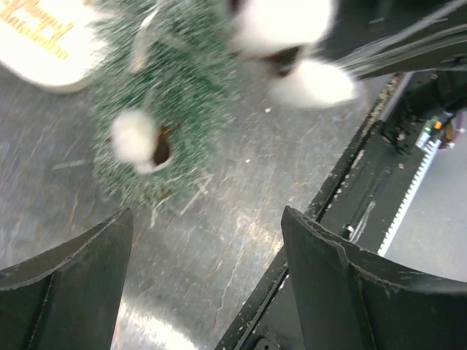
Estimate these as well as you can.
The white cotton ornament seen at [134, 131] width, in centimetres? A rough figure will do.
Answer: 3
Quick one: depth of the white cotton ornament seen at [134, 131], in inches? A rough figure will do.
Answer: 8
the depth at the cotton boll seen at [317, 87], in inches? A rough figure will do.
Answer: 5
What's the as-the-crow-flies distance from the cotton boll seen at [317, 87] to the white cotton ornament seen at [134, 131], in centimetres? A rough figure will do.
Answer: 12
